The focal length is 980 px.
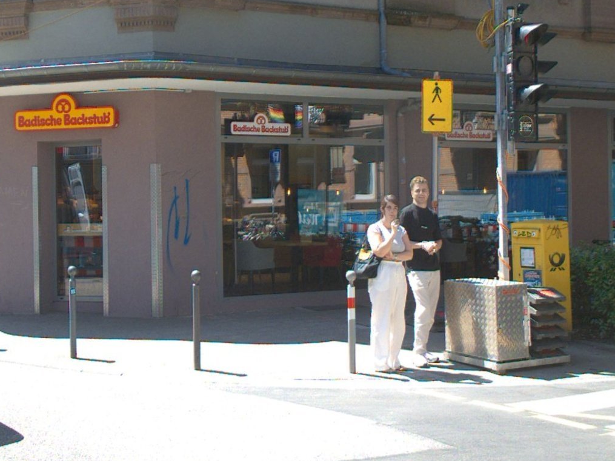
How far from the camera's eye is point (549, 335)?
408 inches

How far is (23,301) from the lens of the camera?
13.9m

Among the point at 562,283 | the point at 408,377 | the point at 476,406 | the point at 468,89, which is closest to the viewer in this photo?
the point at 476,406

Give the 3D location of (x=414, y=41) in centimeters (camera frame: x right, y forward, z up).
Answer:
(170, 1588, 290)

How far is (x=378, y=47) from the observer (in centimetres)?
1530

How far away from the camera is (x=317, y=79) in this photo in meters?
13.4

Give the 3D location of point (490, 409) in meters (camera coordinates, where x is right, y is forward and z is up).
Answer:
(1.41, 7.81, -1.33)

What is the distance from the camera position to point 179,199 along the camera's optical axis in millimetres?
13549

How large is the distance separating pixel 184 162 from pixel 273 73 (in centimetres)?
191

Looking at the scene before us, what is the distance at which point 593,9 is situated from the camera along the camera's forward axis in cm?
1787

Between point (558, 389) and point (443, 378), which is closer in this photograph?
point (558, 389)

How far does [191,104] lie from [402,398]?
6.61 meters

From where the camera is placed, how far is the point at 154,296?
13.4m

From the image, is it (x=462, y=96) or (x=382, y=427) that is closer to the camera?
(x=382, y=427)

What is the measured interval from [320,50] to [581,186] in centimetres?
551

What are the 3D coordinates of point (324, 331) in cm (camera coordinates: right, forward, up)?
(20, 1195, -117)

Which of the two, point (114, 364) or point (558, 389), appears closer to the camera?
point (558, 389)

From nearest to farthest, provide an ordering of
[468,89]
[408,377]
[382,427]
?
1. [382,427]
2. [408,377]
3. [468,89]

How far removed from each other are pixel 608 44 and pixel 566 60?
96 cm

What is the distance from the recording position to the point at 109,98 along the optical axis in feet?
44.0

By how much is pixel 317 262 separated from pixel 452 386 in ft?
21.3

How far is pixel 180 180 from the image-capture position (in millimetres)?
13582

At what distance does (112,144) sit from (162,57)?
135cm
